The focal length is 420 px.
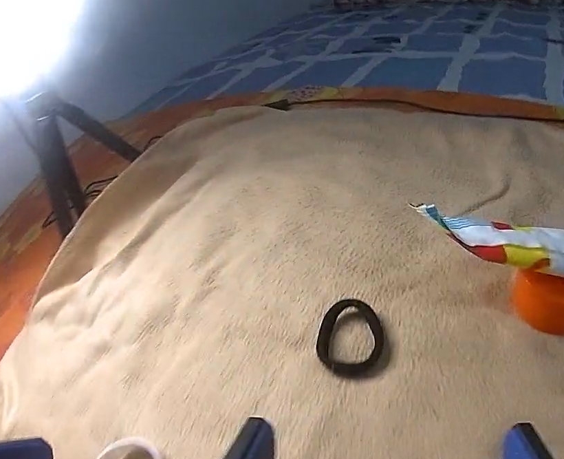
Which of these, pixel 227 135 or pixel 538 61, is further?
pixel 538 61

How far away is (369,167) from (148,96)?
853 millimetres

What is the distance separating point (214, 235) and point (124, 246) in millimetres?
93

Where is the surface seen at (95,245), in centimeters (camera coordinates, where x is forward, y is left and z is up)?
(37.6, 17.8, -0.7)

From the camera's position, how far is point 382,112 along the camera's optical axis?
0.413 meters

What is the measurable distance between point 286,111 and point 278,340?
0.326 meters

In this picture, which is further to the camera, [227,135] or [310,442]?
[227,135]

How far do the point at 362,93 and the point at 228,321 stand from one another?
0.356 m

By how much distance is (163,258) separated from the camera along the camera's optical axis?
32.5cm

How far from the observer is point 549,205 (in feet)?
0.806

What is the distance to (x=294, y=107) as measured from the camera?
0.514 m

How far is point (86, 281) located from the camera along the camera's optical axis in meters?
0.341

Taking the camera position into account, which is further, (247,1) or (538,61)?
(247,1)

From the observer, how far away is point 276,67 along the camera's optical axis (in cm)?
81.3

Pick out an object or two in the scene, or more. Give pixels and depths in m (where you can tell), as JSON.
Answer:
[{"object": "blue checked bed", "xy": [437, 47], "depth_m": 0.686}, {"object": "orange cap", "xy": [554, 306], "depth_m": 0.166}, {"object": "black ring", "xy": [351, 342]}]

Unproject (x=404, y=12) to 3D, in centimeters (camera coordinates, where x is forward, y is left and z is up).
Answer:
(100.8, -28.7, 60.1)

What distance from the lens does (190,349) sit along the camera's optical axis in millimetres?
246

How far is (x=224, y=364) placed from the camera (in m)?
0.230
